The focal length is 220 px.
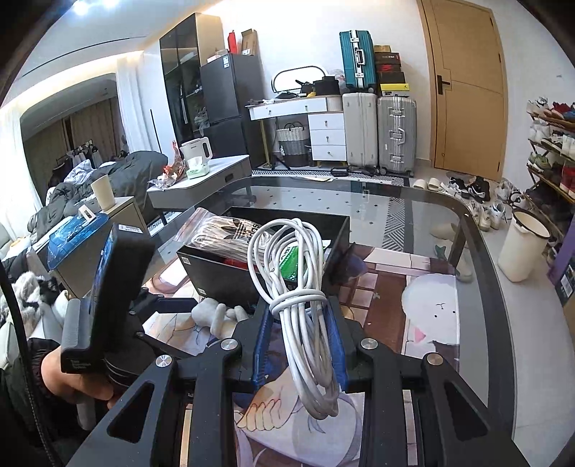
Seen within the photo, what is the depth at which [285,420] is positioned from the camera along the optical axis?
144 mm

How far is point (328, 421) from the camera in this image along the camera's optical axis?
0.140m

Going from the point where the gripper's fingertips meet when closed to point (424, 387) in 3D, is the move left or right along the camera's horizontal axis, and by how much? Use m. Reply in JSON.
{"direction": "right", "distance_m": 0.043}

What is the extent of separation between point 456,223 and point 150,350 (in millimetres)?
506

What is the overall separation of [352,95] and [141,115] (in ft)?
10.301

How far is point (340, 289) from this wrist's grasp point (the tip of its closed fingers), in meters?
0.142

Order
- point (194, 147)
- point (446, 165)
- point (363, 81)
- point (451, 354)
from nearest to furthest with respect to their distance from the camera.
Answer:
point (451, 354), point (194, 147), point (363, 81), point (446, 165)

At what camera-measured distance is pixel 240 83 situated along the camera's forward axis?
72.02 inches

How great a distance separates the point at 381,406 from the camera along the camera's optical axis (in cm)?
4.8

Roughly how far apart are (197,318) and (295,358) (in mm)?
171

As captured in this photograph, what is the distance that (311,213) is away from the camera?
0.270m

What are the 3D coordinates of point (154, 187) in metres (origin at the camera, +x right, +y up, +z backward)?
(-0.990, 0.426, -1.242)

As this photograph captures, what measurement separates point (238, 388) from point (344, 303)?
0.634 feet

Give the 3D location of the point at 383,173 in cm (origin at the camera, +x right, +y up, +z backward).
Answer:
(77.5, 68.4, -181.3)

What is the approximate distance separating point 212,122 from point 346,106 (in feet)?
5.160

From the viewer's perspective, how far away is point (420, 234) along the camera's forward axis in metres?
0.341

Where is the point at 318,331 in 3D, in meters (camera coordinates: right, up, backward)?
(0.010, -0.040, -0.103)

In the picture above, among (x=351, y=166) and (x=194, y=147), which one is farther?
(x=351, y=166)

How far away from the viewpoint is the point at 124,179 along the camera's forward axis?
4.497 feet

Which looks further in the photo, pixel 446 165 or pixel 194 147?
pixel 446 165

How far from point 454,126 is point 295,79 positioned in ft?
5.779

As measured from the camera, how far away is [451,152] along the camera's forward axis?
69.46 inches

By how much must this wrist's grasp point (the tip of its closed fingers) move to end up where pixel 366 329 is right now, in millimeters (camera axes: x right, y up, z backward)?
(70, -47, -81)

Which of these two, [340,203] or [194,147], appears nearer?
[340,203]

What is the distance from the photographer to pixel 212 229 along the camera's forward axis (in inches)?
9.82

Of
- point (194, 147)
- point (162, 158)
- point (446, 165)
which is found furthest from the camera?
point (446, 165)

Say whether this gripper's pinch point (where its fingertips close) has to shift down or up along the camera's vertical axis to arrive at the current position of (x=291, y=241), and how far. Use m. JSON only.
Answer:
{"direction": "up", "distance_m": 0.041}
